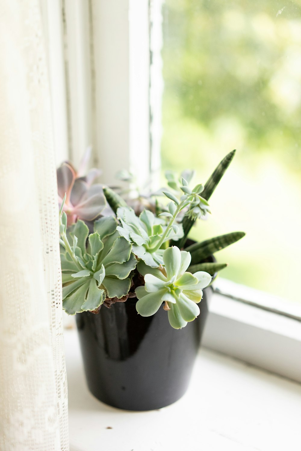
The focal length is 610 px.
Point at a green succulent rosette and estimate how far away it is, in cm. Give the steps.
Location: (94, 264)
Endpoints: (87, 310), (102, 217)
Size in pixels = sqrt((102 - 87)**2 + (310 - 217)**2) = 94 px
Real size ~ 9.2 cm
Depth = focal length * real size / size in pixels = 610 * 9.2 / 94 = 59.7 cm
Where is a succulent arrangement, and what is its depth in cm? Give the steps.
Location: (137, 245)
Endpoints: (60, 241), (241, 237)
Size in pixels = sqrt((241 - 60)**2 + (241 - 237)**2) = 181 px
Real size ~ 17.9 cm
Depth = focal length * real size / size in pixels = 610 * 17.9 / 181 = 60.3 cm
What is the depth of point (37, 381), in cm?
52.9
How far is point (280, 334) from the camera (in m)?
0.74
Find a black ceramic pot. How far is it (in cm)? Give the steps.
Location: (138, 354)
Endpoints: (83, 358), (197, 350)
Size in pixels = sqrt((197 - 83)**2 + (358 - 350)**2) = 114 px
Real size ~ 12.2 cm
Depth = focal length * real size / size in pixels = 610 * 12.2 / 114 = 65.3 cm
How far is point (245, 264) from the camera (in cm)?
82.8
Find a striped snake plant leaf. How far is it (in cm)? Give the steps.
Location: (206, 193)
Endpoints: (176, 245), (234, 149)
Size in pixels = sqrt((234 - 176)**2 + (245 - 149)**2) = 112 px
Real size ~ 11.6 cm
Depth = focal length * real size / size in pixels = 610 * 11.6 / 112 = 63.2 cm
